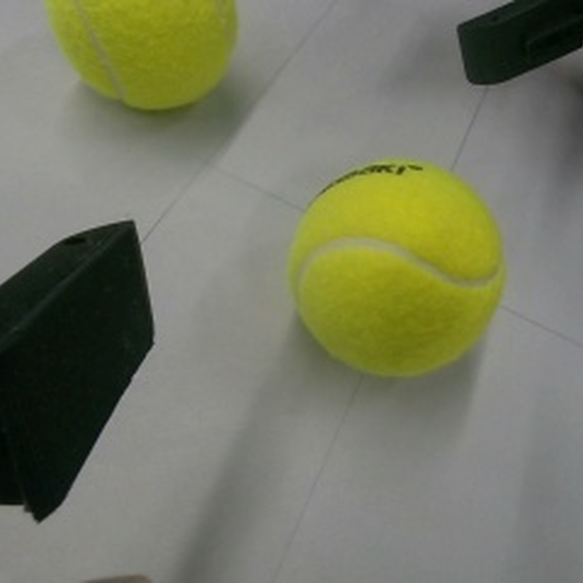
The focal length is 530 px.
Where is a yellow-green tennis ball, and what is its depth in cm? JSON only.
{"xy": [144, 47], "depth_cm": 17.7}
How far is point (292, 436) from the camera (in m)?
0.169
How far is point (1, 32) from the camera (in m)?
0.223
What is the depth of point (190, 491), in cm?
15.5
